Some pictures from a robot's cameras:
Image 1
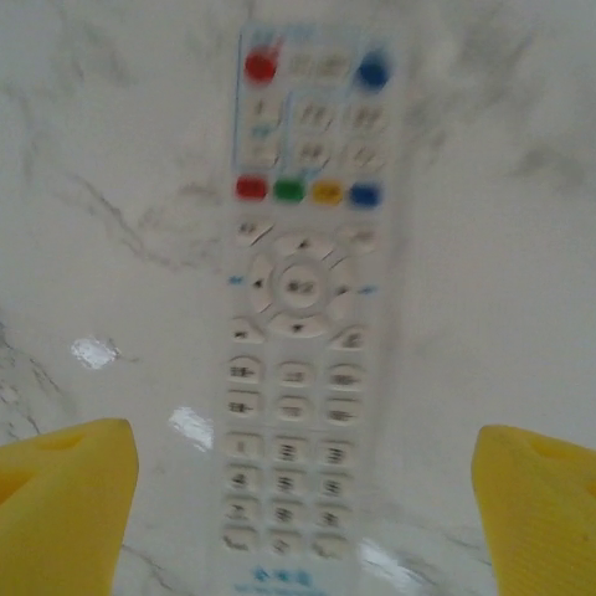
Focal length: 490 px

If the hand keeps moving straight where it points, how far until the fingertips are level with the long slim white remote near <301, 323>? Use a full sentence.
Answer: Looking down the gripper's axis, the fingertips are behind the long slim white remote near <301, 323> by 6.4cm.
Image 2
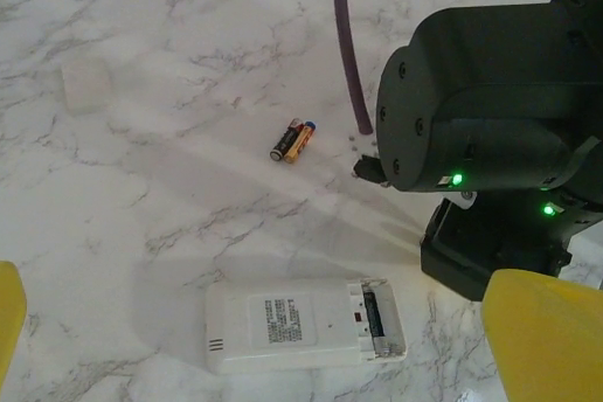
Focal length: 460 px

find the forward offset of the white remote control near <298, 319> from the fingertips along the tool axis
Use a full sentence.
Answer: The approach depth from the fingertips to the white remote control near <298, 319> is about 12.7cm.
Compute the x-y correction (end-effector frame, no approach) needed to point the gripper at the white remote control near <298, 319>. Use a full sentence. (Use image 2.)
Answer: To face the white remote control near <298, 319> head-on, the hand should translate 2.7cm to the right and 16.0cm down.
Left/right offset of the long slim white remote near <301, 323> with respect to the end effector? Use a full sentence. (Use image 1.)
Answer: The side-to-side move that centers the gripper on the long slim white remote near <301, 323> is 0.2cm to the left.
